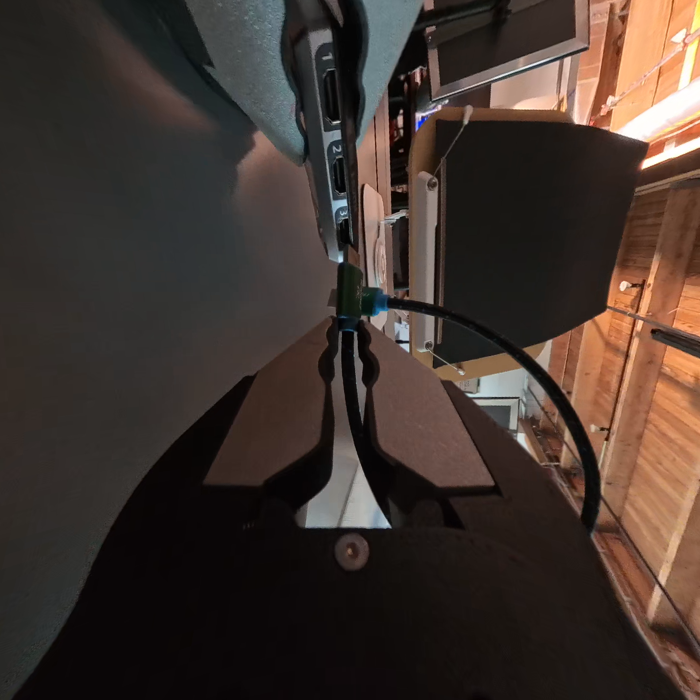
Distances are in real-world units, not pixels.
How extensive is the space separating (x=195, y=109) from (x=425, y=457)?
6.31 inches

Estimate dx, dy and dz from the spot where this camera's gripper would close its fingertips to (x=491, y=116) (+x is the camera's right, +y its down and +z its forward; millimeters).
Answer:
(160, -250, 178)

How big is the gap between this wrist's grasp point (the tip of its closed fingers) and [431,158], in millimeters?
280

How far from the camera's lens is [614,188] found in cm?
45.9

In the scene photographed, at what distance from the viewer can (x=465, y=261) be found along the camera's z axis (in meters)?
0.37

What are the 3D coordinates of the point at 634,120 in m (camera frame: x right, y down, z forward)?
(2.691, -2.174, 2.777)

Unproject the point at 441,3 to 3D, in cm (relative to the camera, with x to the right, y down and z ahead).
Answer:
(19.9, -75.6, 64.1)

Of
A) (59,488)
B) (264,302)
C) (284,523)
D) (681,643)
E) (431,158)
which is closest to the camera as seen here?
(284,523)

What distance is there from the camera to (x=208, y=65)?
0.277ft

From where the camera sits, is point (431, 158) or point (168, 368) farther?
point (431, 158)

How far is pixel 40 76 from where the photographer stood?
75 millimetres

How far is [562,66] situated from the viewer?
4560 millimetres

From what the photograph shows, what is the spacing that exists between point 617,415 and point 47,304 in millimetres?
5355

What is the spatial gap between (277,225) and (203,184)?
0.06 m

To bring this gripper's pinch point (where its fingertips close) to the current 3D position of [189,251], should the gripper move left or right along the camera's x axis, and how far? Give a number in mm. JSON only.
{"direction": "left", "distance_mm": 66}

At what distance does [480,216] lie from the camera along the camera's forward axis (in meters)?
0.36

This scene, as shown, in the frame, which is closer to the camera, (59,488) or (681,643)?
(59,488)

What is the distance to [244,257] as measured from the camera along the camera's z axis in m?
0.16

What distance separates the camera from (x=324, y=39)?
9.3 cm

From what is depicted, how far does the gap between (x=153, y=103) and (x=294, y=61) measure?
0.05 meters

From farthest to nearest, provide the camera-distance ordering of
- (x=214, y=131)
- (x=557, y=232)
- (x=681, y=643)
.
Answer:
(x=681, y=643), (x=557, y=232), (x=214, y=131)

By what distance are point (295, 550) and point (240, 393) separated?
0.05 m

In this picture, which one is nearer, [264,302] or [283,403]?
[283,403]

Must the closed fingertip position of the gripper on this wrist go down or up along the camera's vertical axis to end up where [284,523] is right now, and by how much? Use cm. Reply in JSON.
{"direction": "down", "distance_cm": 4.7}

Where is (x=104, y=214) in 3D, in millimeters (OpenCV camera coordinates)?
(-75, -41, 90)

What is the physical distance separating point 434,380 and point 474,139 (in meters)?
0.36

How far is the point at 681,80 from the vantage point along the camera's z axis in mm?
2735
